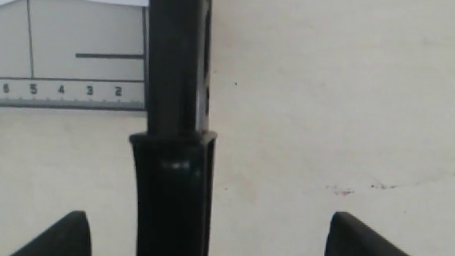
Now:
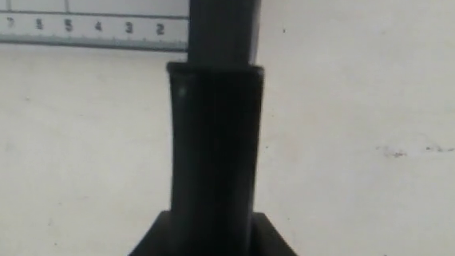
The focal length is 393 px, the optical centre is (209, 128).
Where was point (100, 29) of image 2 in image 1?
[63, 91]
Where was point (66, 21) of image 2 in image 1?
[31, 85]
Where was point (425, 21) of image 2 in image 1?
[359, 73]
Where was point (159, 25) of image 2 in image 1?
[117, 88]
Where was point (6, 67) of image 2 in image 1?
out of view
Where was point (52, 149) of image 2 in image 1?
[22, 198]
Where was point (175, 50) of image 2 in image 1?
[132, 109]
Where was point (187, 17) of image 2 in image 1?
[142, 81]
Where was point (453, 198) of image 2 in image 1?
[399, 231]
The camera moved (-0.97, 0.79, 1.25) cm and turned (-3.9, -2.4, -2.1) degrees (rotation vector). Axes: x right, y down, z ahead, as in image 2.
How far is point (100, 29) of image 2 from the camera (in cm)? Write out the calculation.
Same point in image 1: (63, 91)
Lens distortion: small
Without the rotation = (63, 91) rotated by (3.9, 2.4, 2.1) degrees = (82, 60)
Disparity in y = 60 - 29 = 31 px
Pixels from centre = 60 - 128 = -68 px
Depth = (focal length * move down - pixels from centre * move ahead) / disparity = (393 * 0.79 - (-68) * 1.25) / 31 = (310.47 - (-85)) / 31 = 395.47 / 31 = 12.8 cm
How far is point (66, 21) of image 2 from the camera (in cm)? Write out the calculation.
Same point in image 1: (31, 85)
Lens distortion: small
Without the rotation = (31, 85) rotated by (3.9, 2.4, 2.1) degrees = (51, 53)
Disparity in y = 53 - 21 = 32 px
Pixels from centre = 53 - 128 = -75 px
Depth = (focal length * move down - pixels from centre * move ahead) / disparity = (393 * 0.79 - (-75) * 1.25) / 32 = (310.47 - (-93.75)) / 32 = 404.22 / 32 = 12.6 cm
